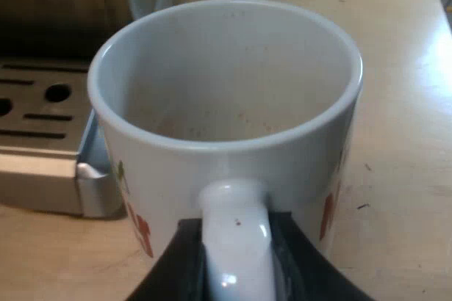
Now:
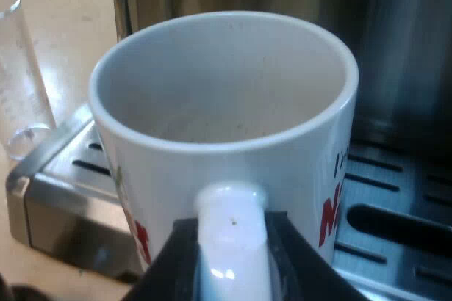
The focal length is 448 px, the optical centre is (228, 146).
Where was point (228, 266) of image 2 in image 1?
moved
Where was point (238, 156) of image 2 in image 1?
moved
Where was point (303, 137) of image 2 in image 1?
moved
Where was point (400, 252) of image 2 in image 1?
out of view
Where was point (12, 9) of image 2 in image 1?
out of view
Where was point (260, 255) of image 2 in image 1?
moved
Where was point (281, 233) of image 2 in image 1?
on the gripper
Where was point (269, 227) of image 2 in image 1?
on the gripper
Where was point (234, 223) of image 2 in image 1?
moved
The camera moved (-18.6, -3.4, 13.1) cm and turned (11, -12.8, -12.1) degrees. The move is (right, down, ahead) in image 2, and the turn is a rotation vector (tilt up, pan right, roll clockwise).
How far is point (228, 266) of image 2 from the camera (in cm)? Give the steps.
Same point in image 1: it moved, so can't triangulate
Depth by eye ≈ 9.1 cm
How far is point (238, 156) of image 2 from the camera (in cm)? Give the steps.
Same point in image 1: it moved, so can't triangulate
Depth by eye ≈ 10.8 cm
